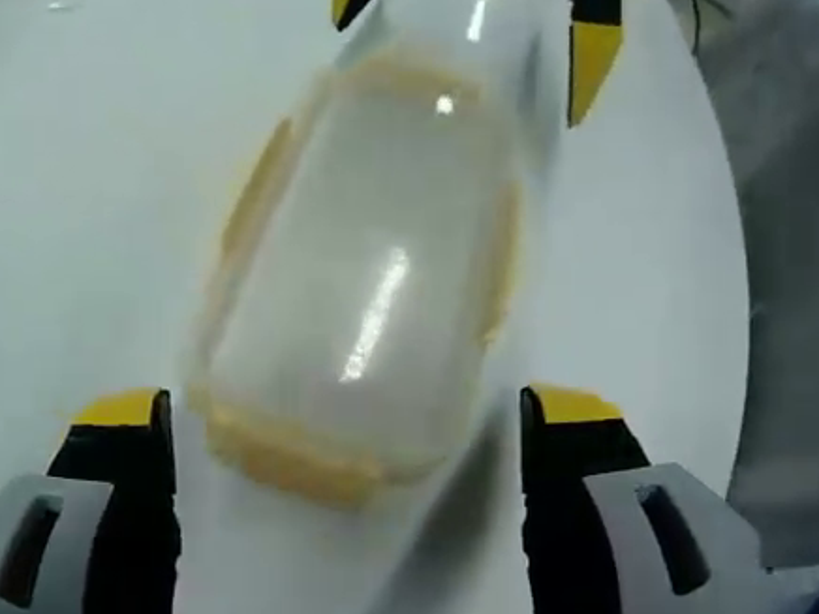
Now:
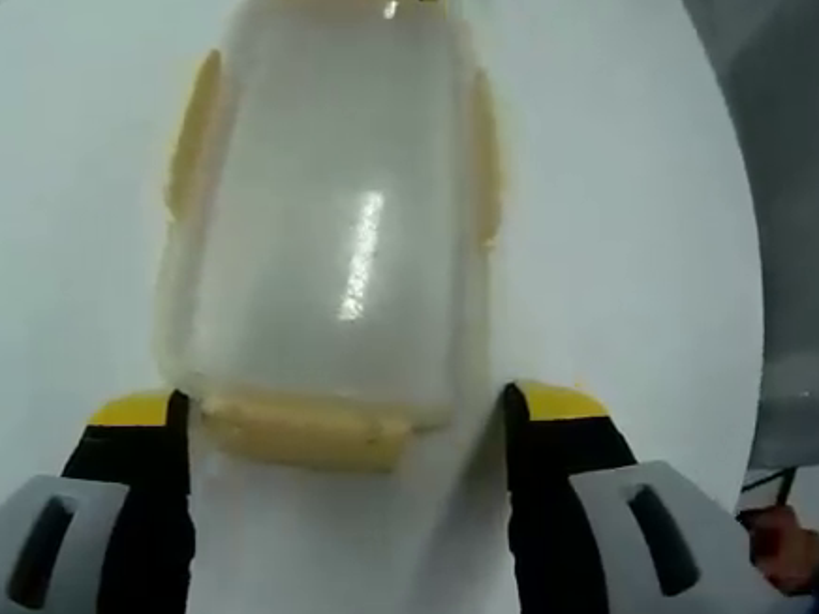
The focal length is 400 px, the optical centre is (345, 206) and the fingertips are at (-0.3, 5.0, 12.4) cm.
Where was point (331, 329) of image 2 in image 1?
[335, 377]
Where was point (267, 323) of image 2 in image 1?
[284, 359]
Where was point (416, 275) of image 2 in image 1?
[419, 343]
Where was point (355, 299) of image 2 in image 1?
[361, 357]
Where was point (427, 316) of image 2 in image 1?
[420, 381]
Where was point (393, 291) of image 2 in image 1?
[395, 355]
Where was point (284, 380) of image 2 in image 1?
[288, 411]
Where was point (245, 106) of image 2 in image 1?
[302, 168]
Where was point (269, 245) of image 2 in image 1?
[300, 293]
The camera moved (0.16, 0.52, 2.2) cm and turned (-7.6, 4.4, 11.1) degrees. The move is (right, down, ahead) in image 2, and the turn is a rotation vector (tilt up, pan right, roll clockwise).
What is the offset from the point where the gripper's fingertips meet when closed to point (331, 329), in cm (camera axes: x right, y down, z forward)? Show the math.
Match in image 1: (335, 377)
Lens distortion: too large to triangulate
Depth ≈ 13.0 cm
Right of the camera = (x − centre x) × depth / focal length = (331 − 345) × 13.0 / 400 = -0.5 cm
Down from the camera = (y − centre y) × depth / focal length = (329 − 206) × 13.0 / 400 = 4.0 cm
Offset = (right, down, depth) − fingertips = (-0.5, 4.0, 13.0) − (-0.3, 5.0, 12.4) = (-0.2, -1.0, 0.6) cm
Between the fingers? maybe
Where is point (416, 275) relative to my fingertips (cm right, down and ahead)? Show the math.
Match in image 1: (419, 343)
Lens distortion: too large to triangulate
Depth ≈ 13.6 cm
Right of the camera = (x − centre x) × depth / focal length = (416 − 345) × 13.6 / 400 = 2.4 cm
Down from the camera = (y − centre y) × depth / focal length = (275 − 206) × 13.6 / 400 = 2.3 cm
Offset = (right, down, depth) − fingertips = (2.4, 2.3, 13.6) − (-0.3, 5.0, 12.4) = (2.7, -2.7, 1.2) cm
Between the fingers? no
